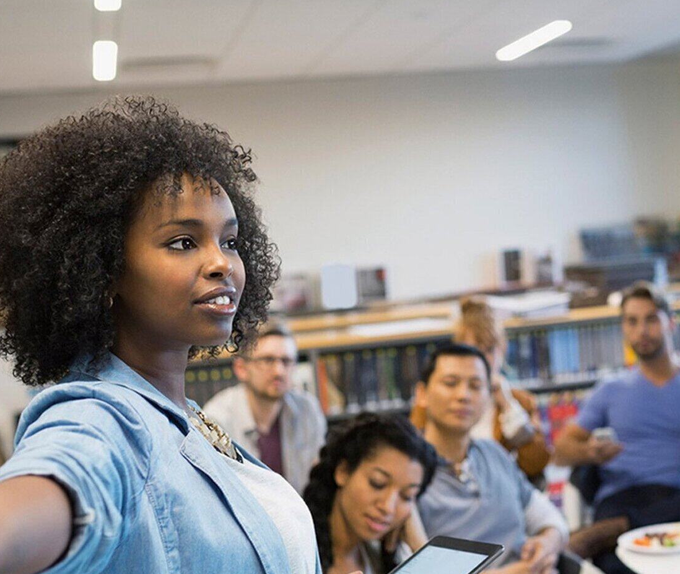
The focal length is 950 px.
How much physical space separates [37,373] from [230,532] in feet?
1.14

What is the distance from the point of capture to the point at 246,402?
373 centimetres

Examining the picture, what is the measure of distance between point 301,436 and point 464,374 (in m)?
0.93

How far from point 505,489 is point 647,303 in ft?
4.57

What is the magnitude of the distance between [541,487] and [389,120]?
4.14 m

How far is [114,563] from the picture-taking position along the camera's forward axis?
83 centimetres

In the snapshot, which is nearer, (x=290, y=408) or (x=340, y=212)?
(x=290, y=408)

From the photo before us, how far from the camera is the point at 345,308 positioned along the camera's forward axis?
23.3ft

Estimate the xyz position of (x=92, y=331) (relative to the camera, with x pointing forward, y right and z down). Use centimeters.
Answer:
(100, -26, 5)

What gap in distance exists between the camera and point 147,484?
32.6 inches

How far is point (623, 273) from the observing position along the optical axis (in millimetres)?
6806

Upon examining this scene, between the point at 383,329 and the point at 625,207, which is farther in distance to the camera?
the point at 625,207

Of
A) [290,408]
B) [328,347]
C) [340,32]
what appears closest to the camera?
[290,408]

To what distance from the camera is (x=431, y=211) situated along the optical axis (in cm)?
735

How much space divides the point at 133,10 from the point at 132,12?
0.04 meters

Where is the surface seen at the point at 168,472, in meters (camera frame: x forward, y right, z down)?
(0.86, -0.16, 0.17)

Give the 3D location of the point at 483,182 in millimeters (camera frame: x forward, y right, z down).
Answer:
(7450, 1116, -810)

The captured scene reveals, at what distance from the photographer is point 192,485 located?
89 cm

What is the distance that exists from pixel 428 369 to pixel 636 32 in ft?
12.8

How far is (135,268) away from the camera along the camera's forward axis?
39.4 inches

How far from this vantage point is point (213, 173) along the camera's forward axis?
43.3 inches

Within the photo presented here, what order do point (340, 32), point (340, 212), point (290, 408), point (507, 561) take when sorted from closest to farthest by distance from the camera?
point (507, 561) < point (290, 408) < point (340, 32) < point (340, 212)

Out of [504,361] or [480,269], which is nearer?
[504,361]
